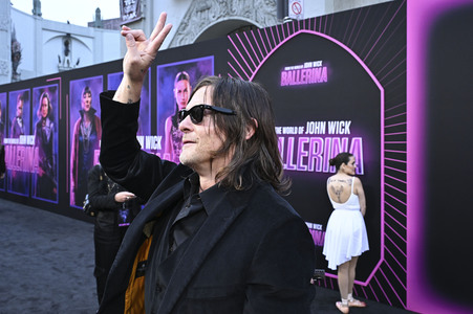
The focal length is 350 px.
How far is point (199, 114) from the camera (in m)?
0.796
